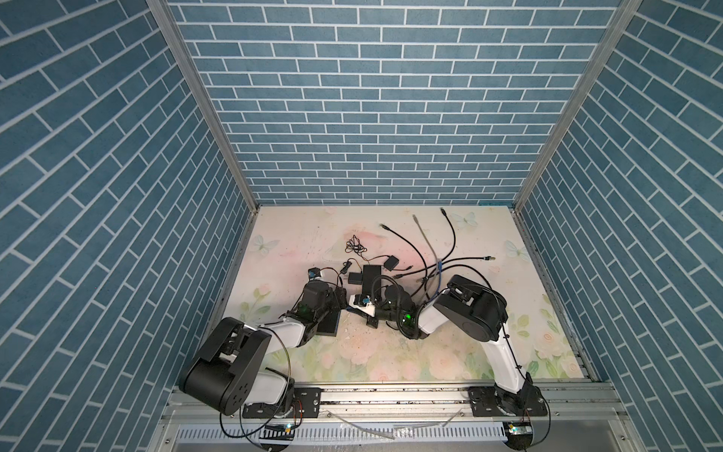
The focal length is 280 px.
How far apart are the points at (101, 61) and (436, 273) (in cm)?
103.4
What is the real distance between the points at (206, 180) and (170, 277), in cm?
33.9
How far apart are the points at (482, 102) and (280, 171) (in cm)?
79.9
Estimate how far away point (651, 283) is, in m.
0.67
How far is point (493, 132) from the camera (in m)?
1.01
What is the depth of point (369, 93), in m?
0.90
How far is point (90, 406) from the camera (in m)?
0.55
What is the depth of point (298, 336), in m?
0.64
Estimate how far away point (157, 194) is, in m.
0.72
